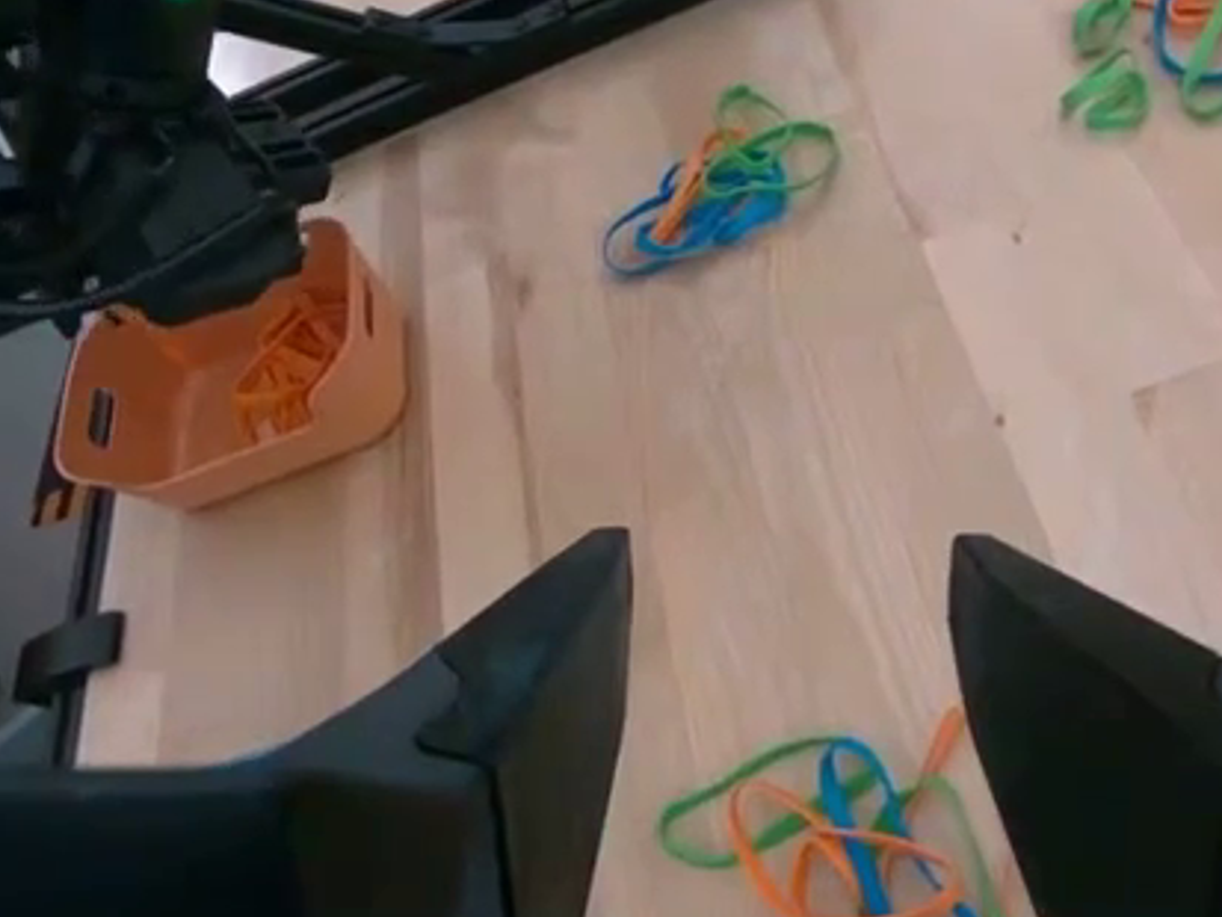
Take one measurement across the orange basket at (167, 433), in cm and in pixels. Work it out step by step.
True size ≈ 16.4 cm
Opposite edges: (58, 463), (398, 305)
Size in pixels = √((398 − 58)² + (463 − 305)²) = 375 px
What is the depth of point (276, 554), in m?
0.438
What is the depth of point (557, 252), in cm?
47.3
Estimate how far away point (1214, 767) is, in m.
0.060
